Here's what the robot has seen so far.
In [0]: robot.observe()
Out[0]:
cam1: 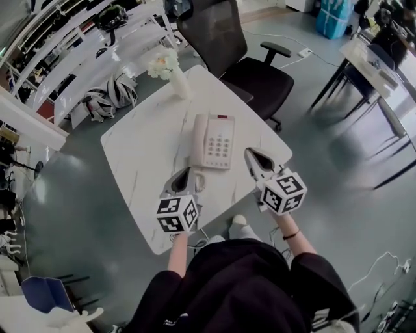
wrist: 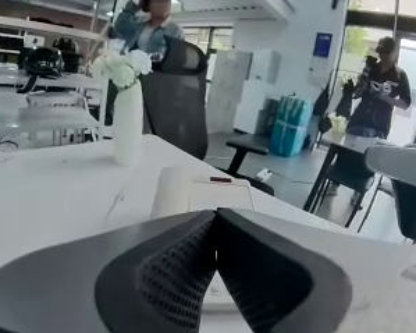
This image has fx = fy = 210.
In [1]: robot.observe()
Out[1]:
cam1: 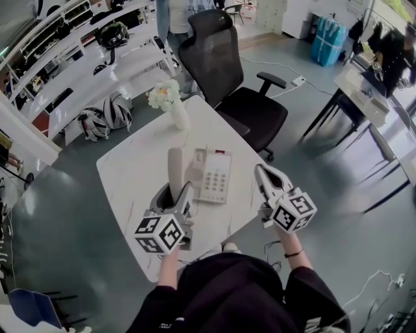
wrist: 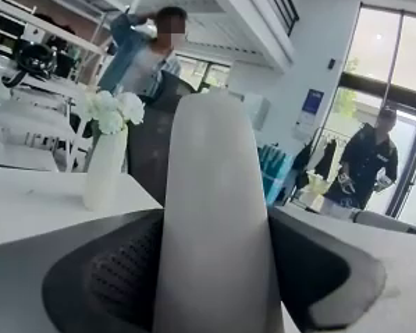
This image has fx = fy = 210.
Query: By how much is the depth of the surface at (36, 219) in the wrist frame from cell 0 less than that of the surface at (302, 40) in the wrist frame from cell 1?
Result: 3.22 meters
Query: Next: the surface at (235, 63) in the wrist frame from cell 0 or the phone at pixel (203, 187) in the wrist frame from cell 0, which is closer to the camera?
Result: the phone at pixel (203, 187) in the wrist frame from cell 0
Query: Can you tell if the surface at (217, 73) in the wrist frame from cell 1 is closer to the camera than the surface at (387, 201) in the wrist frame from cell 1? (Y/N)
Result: N
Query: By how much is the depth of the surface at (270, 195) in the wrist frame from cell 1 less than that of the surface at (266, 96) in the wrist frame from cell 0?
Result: 0.57 meters
